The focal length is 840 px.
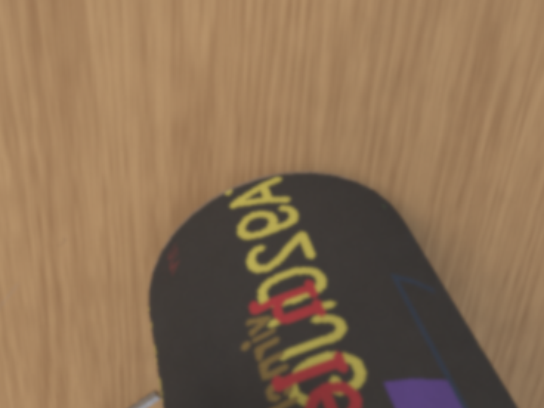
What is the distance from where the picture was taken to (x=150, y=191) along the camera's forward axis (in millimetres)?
207

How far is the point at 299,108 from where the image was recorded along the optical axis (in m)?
0.204

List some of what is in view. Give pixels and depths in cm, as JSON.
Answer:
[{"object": "can", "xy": [361, 391], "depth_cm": 14.6}]

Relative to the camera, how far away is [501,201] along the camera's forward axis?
23.3 centimetres

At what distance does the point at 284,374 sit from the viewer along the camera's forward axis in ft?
0.504

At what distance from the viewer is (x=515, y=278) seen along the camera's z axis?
0.821 ft

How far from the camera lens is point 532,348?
0.883 ft

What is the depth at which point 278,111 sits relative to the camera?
0.666 ft

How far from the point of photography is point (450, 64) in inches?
8.11

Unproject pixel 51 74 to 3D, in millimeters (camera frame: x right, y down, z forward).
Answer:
(-48, -28, 186)
